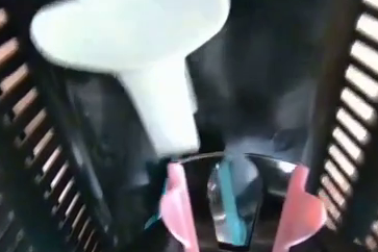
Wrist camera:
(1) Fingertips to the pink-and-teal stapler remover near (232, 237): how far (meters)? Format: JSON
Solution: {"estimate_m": 0.017}
